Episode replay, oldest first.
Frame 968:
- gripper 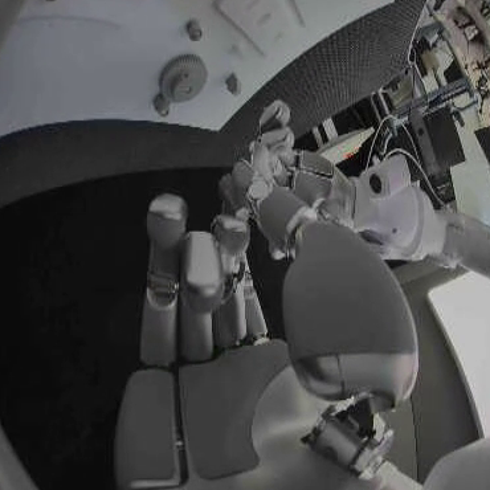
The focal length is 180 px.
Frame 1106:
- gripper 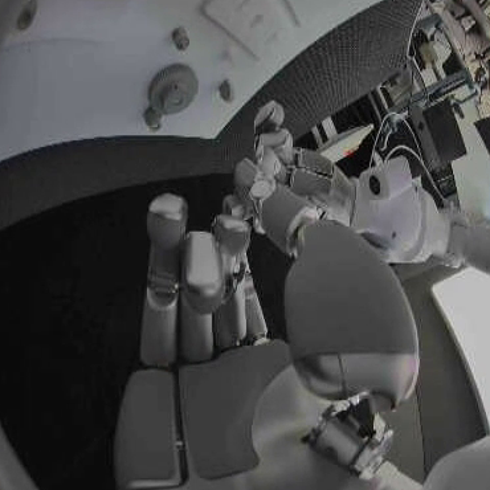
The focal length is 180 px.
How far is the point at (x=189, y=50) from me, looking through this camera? 0.141 meters.
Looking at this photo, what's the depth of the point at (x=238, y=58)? 0.181 meters.
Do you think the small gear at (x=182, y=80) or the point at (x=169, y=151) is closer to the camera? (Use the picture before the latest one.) The small gear at (x=182, y=80).
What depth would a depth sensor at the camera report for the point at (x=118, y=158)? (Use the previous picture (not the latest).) 0.251 meters.
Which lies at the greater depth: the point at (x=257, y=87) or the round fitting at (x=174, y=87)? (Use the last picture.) The point at (x=257, y=87).
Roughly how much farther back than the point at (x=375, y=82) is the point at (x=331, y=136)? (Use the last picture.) 0.701 meters.
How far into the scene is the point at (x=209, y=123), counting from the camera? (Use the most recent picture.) 0.289 meters.
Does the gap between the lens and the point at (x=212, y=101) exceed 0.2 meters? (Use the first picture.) Yes.
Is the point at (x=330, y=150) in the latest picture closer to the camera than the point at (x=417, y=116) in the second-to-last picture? No.
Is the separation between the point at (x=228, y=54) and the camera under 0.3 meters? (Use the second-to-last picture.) Yes.
